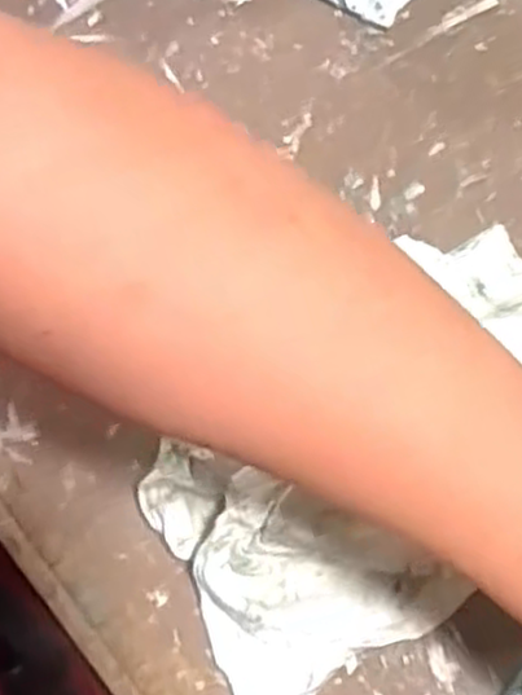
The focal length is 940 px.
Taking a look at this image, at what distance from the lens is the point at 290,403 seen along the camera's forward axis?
8.28 inches

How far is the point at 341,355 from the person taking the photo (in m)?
0.21

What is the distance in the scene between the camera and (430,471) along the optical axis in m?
0.22

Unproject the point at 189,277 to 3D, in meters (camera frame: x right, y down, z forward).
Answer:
(-0.015, -0.015, 0.197)

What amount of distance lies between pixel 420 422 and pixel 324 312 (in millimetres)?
36

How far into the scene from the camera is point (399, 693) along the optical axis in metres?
0.38

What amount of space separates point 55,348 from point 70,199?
0.113 ft

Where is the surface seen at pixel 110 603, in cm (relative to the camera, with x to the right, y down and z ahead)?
(-6.2, 10.6, 39.7)

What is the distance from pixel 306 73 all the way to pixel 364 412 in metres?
0.29

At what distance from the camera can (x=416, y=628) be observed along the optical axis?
0.38 m

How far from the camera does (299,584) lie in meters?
0.39

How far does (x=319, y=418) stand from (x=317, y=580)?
0.19 metres

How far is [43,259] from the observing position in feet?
0.62

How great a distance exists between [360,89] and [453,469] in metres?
0.29

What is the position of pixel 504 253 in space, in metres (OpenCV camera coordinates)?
(0.109, -0.042, 0.413)

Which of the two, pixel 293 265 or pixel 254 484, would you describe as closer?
pixel 293 265

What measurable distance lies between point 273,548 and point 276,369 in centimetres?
18.5

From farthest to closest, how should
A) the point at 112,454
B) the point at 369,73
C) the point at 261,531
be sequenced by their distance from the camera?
the point at 369,73
the point at 112,454
the point at 261,531

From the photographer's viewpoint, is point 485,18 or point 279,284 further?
point 485,18

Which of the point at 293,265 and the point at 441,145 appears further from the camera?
the point at 441,145

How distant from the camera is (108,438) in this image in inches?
16.52

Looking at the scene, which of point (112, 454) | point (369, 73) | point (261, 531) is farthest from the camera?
point (369, 73)

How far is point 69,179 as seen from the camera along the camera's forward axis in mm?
188
